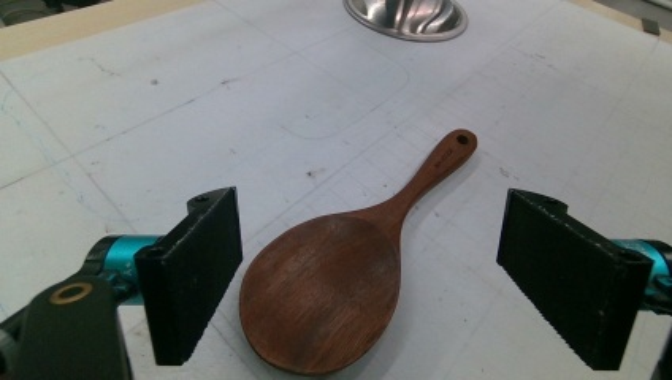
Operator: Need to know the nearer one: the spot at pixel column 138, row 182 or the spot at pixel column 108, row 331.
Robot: the spot at pixel column 108, row 331
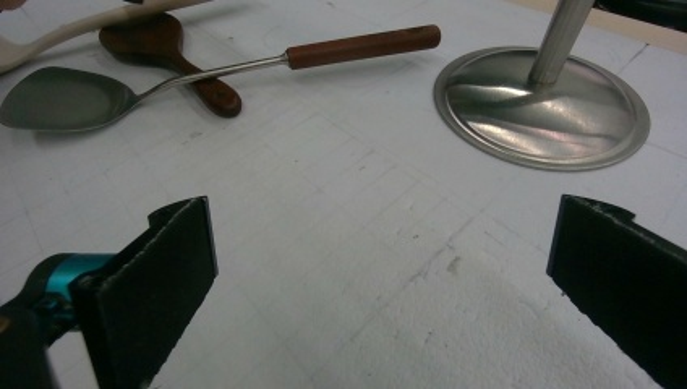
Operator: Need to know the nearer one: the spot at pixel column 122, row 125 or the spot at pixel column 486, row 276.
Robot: the spot at pixel column 486, row 276
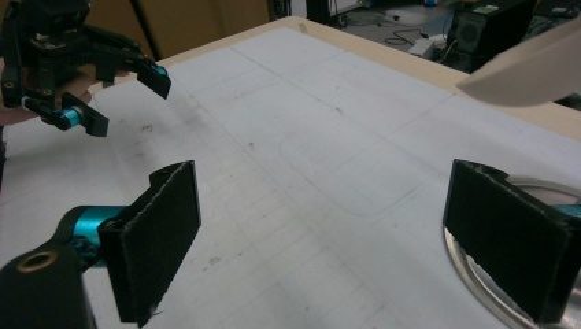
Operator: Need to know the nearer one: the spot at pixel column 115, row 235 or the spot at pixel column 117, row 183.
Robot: the spot at pixel column 115, row 235
